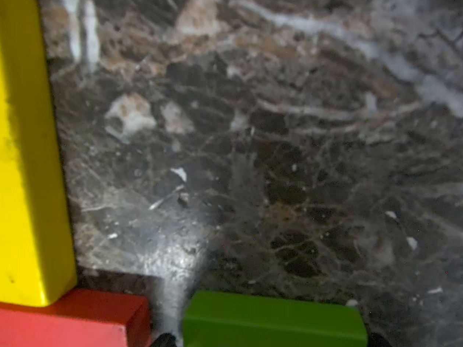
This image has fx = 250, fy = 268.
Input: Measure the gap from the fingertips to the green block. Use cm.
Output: 1.7 cm
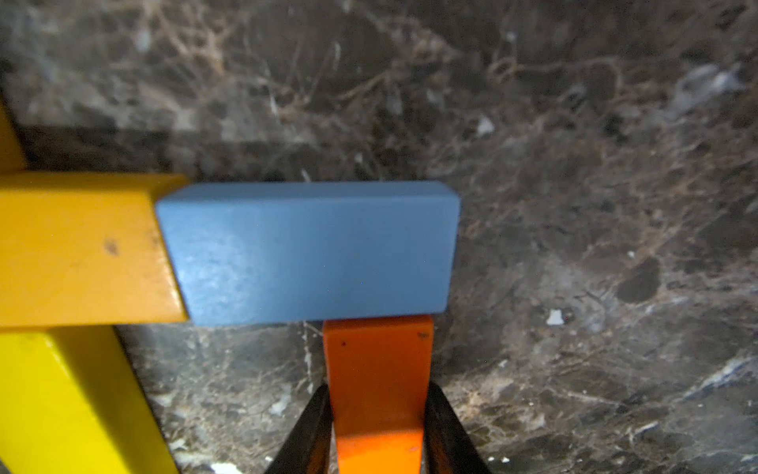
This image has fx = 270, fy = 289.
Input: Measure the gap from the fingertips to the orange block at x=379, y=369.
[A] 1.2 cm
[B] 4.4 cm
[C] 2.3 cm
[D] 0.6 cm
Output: [C]
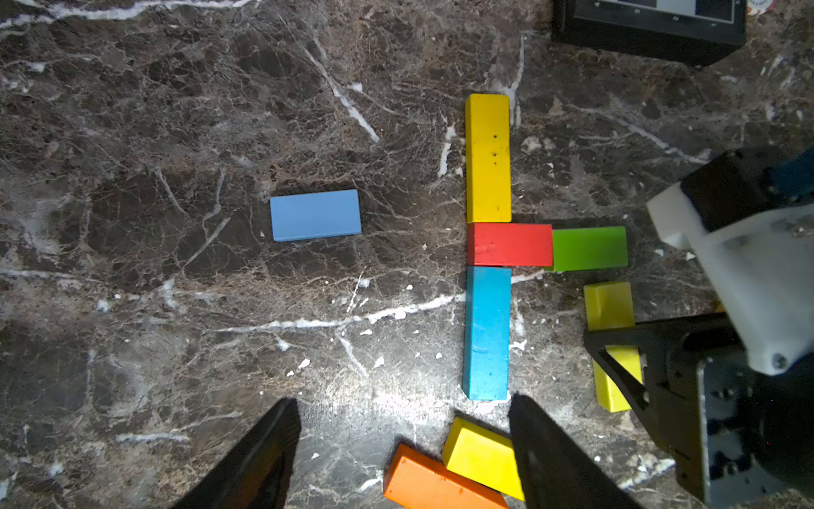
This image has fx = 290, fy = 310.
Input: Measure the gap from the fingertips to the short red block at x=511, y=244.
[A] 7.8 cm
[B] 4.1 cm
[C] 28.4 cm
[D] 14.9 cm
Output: [D]
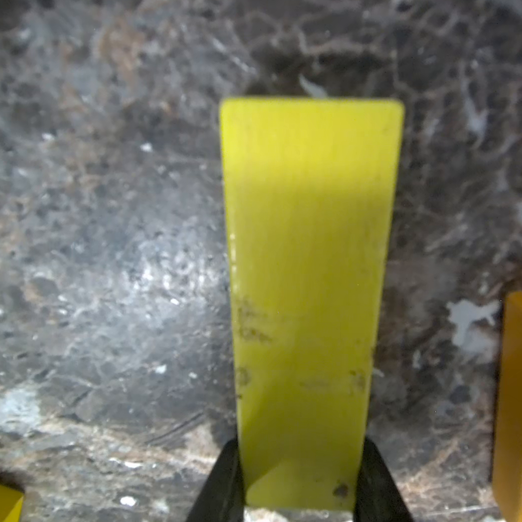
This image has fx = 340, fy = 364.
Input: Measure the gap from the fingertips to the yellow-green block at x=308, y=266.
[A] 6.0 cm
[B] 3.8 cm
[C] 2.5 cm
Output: [A]
